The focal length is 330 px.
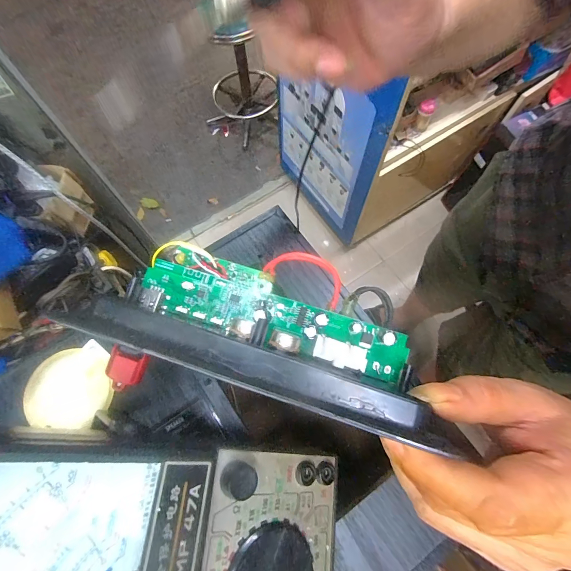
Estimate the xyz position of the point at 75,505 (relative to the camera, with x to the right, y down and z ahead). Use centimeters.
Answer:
(-7.5, 7.8, 11.7)

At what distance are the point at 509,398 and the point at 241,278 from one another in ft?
0.510

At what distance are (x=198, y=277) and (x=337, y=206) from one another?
44.91 inches

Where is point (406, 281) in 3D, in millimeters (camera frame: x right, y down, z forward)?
(497, -16, 1352)

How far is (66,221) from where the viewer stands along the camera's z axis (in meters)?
0.579

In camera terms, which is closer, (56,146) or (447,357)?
(56,146)

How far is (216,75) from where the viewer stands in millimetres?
1922

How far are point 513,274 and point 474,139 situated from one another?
887 mm

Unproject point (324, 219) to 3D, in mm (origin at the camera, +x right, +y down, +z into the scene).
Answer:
(173, -290, 1441)

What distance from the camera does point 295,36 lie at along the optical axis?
0.524ft

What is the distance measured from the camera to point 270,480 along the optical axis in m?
0.160

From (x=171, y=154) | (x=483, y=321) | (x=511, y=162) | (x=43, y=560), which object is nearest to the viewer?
(x=43, y=560)

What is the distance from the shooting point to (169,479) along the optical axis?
0.127m

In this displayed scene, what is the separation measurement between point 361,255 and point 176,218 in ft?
3.042

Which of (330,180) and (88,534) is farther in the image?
(330,180)

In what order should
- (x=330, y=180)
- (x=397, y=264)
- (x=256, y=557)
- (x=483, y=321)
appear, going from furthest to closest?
(x=397, y=264) > (x=330, y=180) > (x=483, y=321) > (x=256, y=557)

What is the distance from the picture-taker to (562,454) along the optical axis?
0.455ft

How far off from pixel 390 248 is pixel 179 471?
1377 millimetres

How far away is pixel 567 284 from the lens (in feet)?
1.160

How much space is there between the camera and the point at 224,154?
1.808 meters

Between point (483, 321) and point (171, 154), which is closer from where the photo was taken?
point (483, 321)

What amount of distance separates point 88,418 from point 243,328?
13.6 centimetres

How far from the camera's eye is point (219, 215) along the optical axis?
1.537 meters
